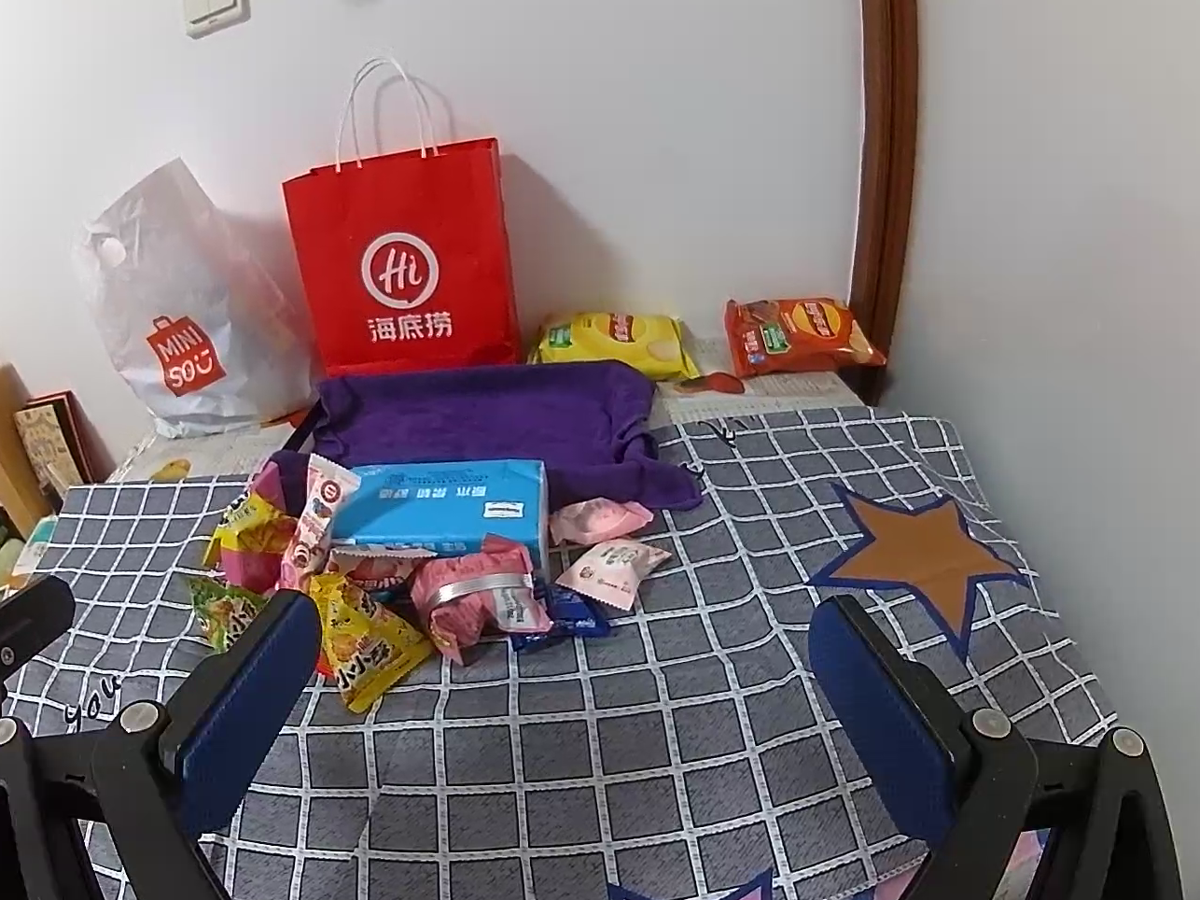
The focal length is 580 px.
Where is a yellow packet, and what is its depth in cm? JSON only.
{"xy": [645, 341], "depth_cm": 65.1}
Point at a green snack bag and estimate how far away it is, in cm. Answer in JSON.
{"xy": [225, 611], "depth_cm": 32.1}
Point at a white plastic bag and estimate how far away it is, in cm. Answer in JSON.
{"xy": [199, 329], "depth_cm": 53.3}
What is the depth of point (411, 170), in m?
0.507
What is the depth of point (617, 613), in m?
0.365
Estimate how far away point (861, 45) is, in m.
0.523
